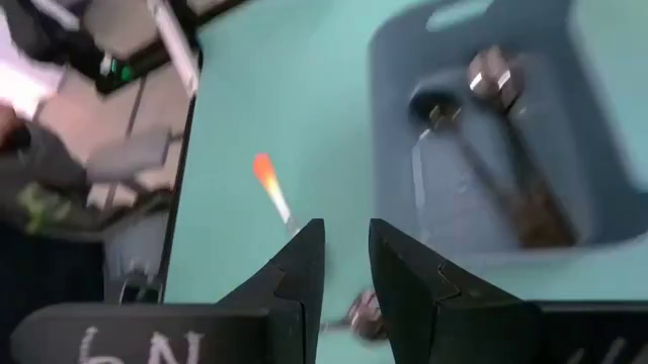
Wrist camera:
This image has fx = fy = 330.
If the gripper sweeps from the far left of the camera view to the far right, does it pass the orange handle @ <268, 187> before or after passing its current position?

before

Which side of the grey-blue bin @ <597, 121> do I nudge, left or right, so it ends up farther from the middle of the image?

left

Answer true or false: in the wrist camera view, the gripper is to the left of the orange handle @ <268, 187>.

false

